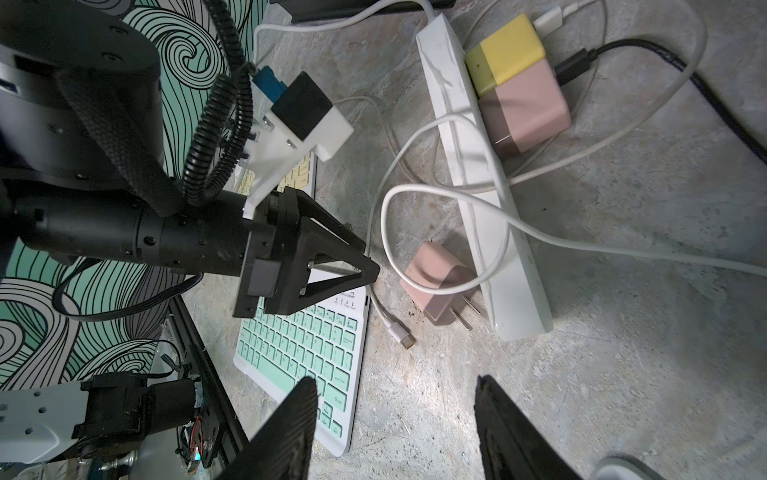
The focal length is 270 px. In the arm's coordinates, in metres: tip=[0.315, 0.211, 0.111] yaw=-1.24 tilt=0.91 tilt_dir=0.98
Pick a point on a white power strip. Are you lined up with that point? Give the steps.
White power strip: at (515, 297)
Going straight down, the gripper lands at: (492, 349)
Error right in the image ≈ 0.027 m
Error up in the image ≈ 0.031 m
Image right, in the arm's axes = (cos(yaw), sin(yaw)) = (cos(-1.24), sin(-1.24)) = (0.325, -0.946)
Image up, in the arm's axes = (-sin(yaw), cos(yaw)) = (0.946, 0.325)
Move = error right × image right + error up × image up = 0.027 × (0.325, -0.946) + 0.031 × (0.946, 0.325) = (0.038, -0.015) m
Goal = tip + move = (0.315, 0.211) + (0.038, -0.015) = (0.353, 0.196) m
Distance to move = √(0.038² + (-0.015)²) = 0.041 m
Lined up (within 0.02 m)? 0.041 ≥ 0.02, so no
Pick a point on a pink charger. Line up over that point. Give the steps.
Pink charger: at (525, 112)
Going straight down, the gripper lands at: (492, 349)
Error right in the image ≈ 0.037 m
Error up in the image ≈ 0.136 m
Image right, in the arm's axes = (cos(yaw), sin(yaw)) = (cos(-1.24), sin(-1.24)) = (0.325, -0.946)
Image up, in the arm's axes = (-sin(yaw), cos(yaw)) = (0.946, 0.325)
Move = error right × image right + error up × image up = 0.037 × (0.325, -0.946) + 0.136 × (0.946, 0.325) = (0.141, 0.009) m
Goal = tip + move = (0.315, 0.211) + (0.141, 0.009) = (0.456, 0.220) m
Distance to move = √(0.141² + 0.009²) = 0.141 m
Lined up to begin with (within 0.02 m)? 0.141 ≥ 0.02, so no
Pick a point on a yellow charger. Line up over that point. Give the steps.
Yellow charger: at (509, 51)
Going straight down, the gripper lands at: (492, 349)
Error right in the image ≈ 0.032 m
Error up in the image ≈ 0.182 m
Image right, in the arm's axes = (cos(yaw), sin(yaw)) = (cos(-1.24), sin(-1.24)) = (0.325, -0.946)
Image up, in the arm's axes = (-sin(yaw), cos(yaw)) = (0.946, 0.325)
Move = error right × image right + error up × image up = 0.032 × (0.325, -0.946) + 0.182 × (0.946, 0.325) = (0.183, 0.029) m
Goal = tip + move = (0.315, 0.211) + (0.183, 0.029) = (0.498, 0.240) m
Distance to move = √(0.183² + 0.029²) = 0.185 m
Lined up to begin with (within 0.02 m)? 0.185 ≥ 0.02, so no
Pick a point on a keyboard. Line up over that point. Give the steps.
Keyboard: at (310, 342)
Going straight down, the gripper lands at: (492, 349)
Error right in the image ≈ -0.198 m
Error up in the image ≈ -0.013 m, after correcting for the viewing angle (in raw pixels, the point is above the landing spot)
Image right, in the arm's axes = (cos(yaw), sin(yaw)) = (cos(-1.24), sin(-1.24)) = (0.325, -0.946)
Image up, in the arm's axes = (-sin(yaw), cos(yaw)) = (0.946, 0.325)
Move = error right × image right + error up × image up = -0.198 × (0.325, -0.946) + (-0.013) × (0.946, 0.325) = (-0.077, 0.183) m
Goal = tip + move = (0.315, 0.211) + (-0.077, 0.183) = (0.238, 0.394) m
Distance to move = √((-0.077)² + 0.183²) = 0.199 m
Lined up to begin with (within 0.02 m)? 0.199 ≥ 0.02, so no
